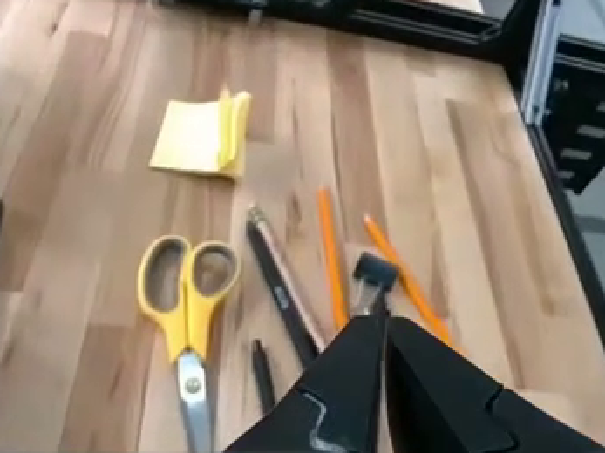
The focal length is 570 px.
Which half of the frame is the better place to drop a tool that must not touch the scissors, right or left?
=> right
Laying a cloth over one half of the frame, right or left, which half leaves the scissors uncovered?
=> right
